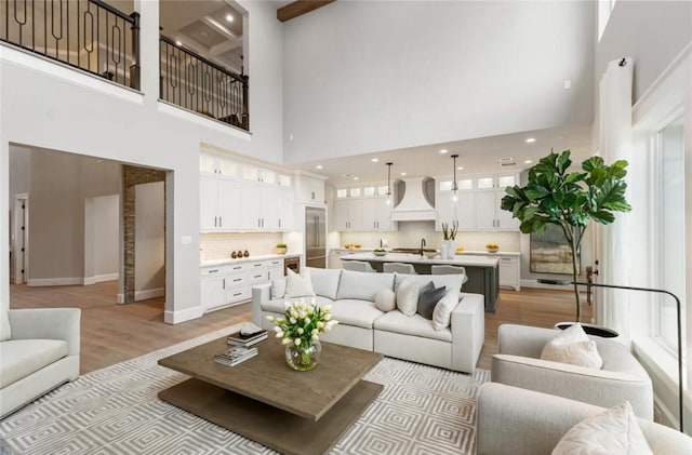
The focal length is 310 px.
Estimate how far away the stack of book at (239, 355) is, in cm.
249.2
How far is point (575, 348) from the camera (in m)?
1.89
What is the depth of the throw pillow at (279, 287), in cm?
434.4
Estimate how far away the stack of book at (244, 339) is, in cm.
279.3
